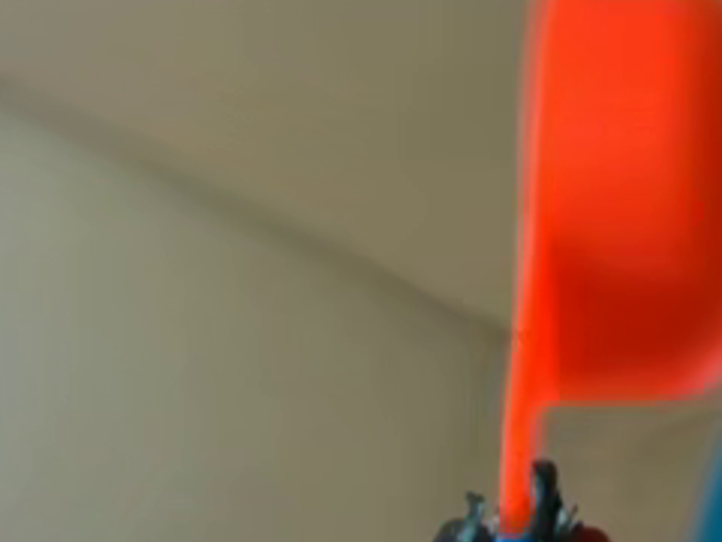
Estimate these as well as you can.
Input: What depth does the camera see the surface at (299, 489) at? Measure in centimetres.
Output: 105.7 centimetres
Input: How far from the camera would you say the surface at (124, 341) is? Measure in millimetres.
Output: 1053 millimetres
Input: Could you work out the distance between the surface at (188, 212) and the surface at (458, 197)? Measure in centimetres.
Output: 37.2 centimetres
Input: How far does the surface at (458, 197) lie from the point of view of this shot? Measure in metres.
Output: 0.835 metres
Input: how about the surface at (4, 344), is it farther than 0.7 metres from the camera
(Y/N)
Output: Y
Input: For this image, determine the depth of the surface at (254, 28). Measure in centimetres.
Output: 72.1 centimetres
